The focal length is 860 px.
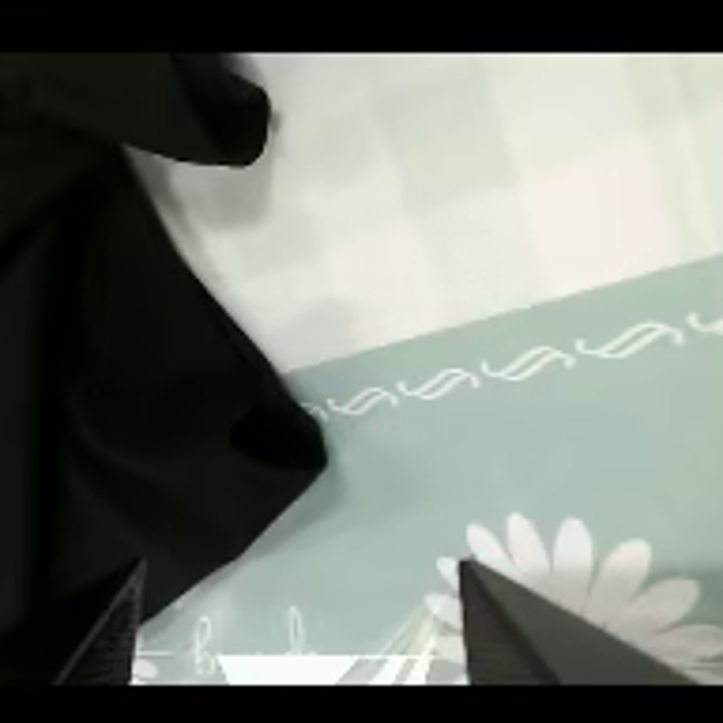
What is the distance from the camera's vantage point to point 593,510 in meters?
0.306

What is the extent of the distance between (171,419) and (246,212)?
0.106 metres

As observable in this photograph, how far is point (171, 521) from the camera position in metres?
0.407

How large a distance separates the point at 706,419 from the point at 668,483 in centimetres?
2.6

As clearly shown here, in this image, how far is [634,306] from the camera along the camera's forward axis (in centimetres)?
27.6

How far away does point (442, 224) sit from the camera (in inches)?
11.77

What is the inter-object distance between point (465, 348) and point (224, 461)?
0.126m

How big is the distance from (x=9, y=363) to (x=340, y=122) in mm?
210

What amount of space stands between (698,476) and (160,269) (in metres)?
0.225

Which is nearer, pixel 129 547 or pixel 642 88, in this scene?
pixel 642 88

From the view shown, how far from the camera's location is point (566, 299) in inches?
11.26

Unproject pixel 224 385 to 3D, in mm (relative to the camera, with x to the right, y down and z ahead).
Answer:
(-59, 10, 370)

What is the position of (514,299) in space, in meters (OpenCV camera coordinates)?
(0.051, -0.021, 0.295)

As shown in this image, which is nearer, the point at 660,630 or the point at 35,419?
the point at 660,630

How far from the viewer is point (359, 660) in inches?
15.37

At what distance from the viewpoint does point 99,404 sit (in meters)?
0.412

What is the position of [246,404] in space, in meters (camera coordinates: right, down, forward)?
(-0.049, 0.018, 0.364)

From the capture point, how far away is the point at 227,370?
368 mm

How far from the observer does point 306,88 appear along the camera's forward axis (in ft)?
1.009

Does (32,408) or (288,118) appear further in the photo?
(32,408)

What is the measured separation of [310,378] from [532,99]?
0.138 meters
